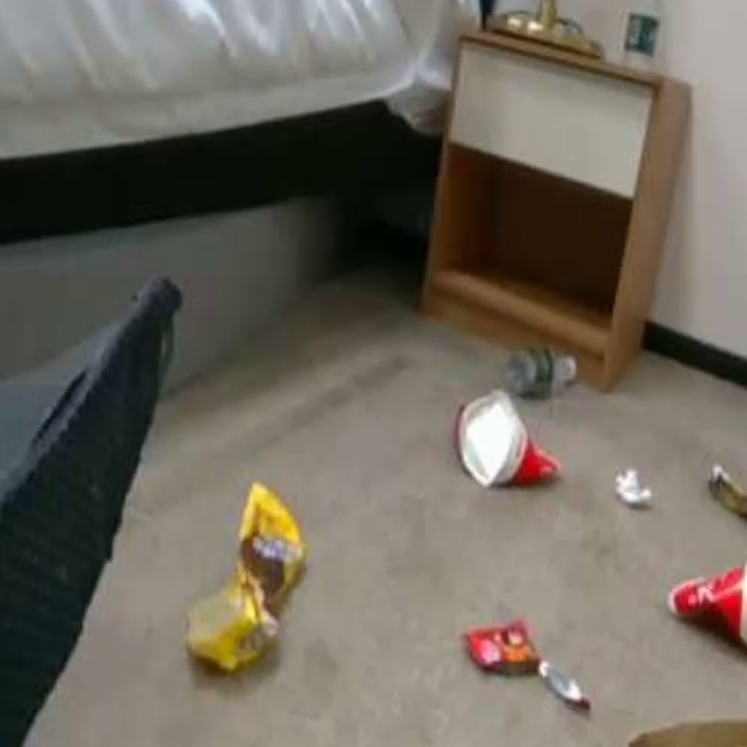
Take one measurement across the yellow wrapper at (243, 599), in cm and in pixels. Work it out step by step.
Physical size ≈ 15.5 cm
Opposite edges: (212, 663), (288, 511)
Apparent size = √((288 - 212)² + (663 - 511)²) = 170 px
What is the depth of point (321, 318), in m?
1.336
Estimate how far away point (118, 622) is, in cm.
64.2
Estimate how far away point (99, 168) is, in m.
0.821
